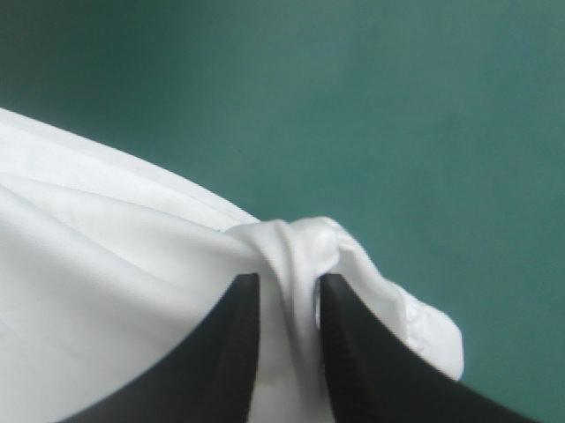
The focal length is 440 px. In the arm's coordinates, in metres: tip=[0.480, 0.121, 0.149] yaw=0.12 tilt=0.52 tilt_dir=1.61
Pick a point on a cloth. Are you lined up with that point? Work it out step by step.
Cloth: pixel (112, 241)
Spot straight below the gripper: (276, 290)
Offset right in the picture ≈ -0.062 m
Offset up in the picture ≈ 0.018 m
Picture right, in the arm's axes = (cos(yaw), sin(yaw)) = (cos(0.12), sin(0.12)) = (0.993, 0.120)
Picture up, in the arm's axes = (-sin(yaw), cos(yaw)) = (-0.120, 0.993)
Move = offset right × picture right + offset up × picture up = -0.062 × (0.993, 0.120) + 0.018 × (-0.120, 0.993) = (-0.064, 0.010) m
Goal = tip + move = (0.480, 0.121) + (-0.064, 0.010) = (0.416, 0.131) m
Length of the move = √((-0.064)² + 0.010²) = 0.065 m
Lined up (within 0.02 m)? 0.065 ≥ 0.02, so no
